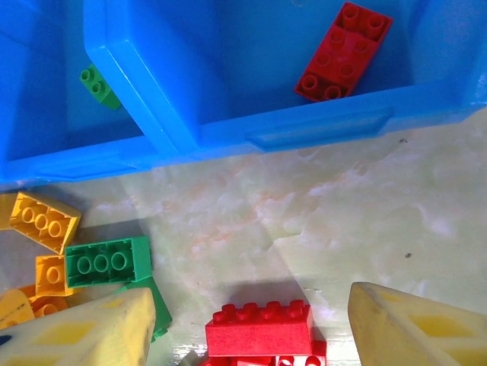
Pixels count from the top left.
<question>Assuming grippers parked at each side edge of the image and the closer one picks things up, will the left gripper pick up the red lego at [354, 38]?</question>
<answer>no</answer>
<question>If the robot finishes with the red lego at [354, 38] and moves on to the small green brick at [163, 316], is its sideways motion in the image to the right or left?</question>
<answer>left</answer>
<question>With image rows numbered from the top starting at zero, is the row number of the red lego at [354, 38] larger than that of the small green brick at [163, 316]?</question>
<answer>no</answer>
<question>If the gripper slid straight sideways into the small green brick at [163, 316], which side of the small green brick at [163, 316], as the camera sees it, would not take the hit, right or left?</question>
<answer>left</answer>
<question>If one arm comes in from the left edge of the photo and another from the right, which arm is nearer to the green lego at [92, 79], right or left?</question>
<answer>left</answer>
